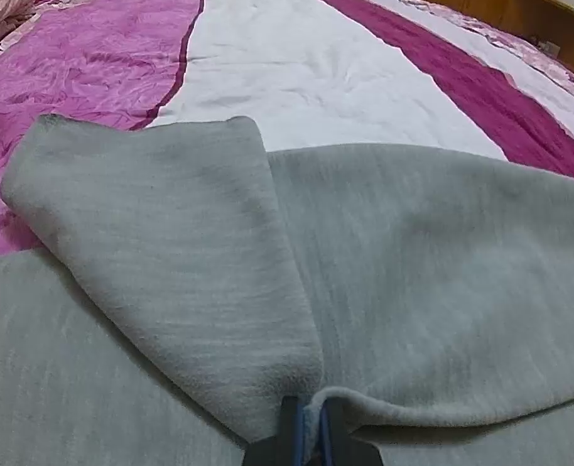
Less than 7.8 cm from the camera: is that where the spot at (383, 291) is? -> Nope
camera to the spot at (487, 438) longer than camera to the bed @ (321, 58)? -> Nope
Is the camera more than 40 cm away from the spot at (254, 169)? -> Nope
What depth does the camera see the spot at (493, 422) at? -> 11.6 cm
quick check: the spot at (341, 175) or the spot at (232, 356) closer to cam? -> The spot at (232, 356)
